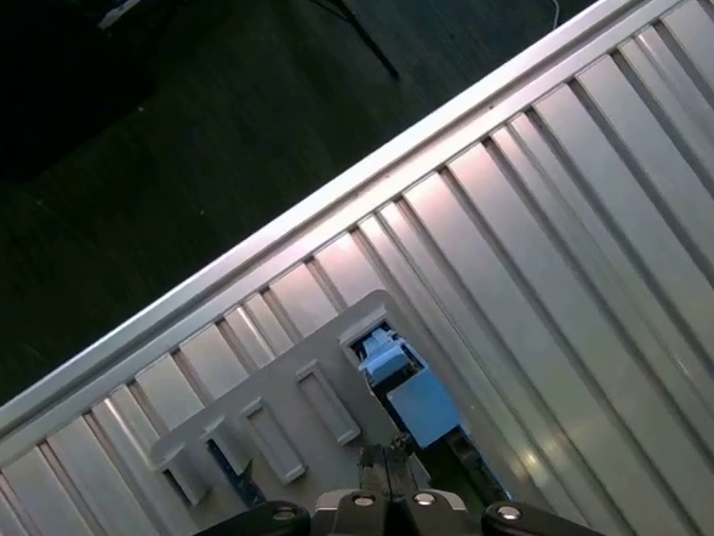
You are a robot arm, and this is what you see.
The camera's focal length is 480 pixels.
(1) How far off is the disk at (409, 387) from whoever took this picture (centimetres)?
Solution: 19.3 cm.
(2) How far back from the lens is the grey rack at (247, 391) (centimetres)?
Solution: 34.1 cm.
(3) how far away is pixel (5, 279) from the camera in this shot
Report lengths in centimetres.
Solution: 117.2 cm.
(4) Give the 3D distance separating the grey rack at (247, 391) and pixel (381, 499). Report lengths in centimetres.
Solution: 24.7 cm.
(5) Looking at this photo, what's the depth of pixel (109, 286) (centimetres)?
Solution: 116.9 cm.
